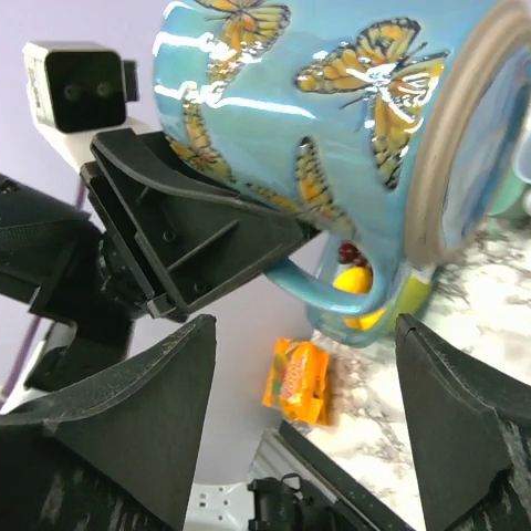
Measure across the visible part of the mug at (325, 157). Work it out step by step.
True span ≈ 12.2 cm
Edges: (181, 157), (510, 157)
Apparent span = 510 - 181 = 329 px
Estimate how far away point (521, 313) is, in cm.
51.0
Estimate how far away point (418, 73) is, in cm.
10.5
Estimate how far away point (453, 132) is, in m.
0.10
